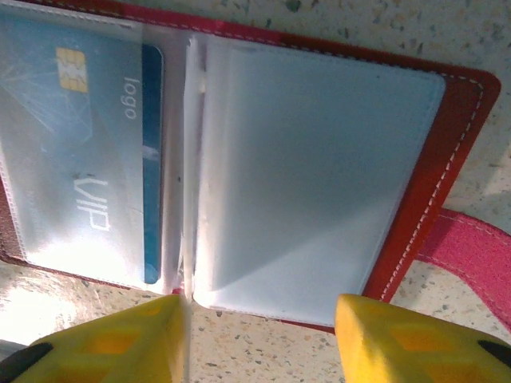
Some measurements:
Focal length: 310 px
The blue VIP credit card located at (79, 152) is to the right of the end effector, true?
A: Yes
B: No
B: No
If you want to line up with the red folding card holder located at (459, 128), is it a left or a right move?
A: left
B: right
B: right
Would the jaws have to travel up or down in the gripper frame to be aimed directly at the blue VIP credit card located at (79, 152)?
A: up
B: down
A: up
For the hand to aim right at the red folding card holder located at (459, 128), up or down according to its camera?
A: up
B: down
A: up
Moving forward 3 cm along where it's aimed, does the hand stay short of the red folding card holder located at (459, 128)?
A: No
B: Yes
A: No
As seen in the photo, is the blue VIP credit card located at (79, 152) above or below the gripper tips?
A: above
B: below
A: above
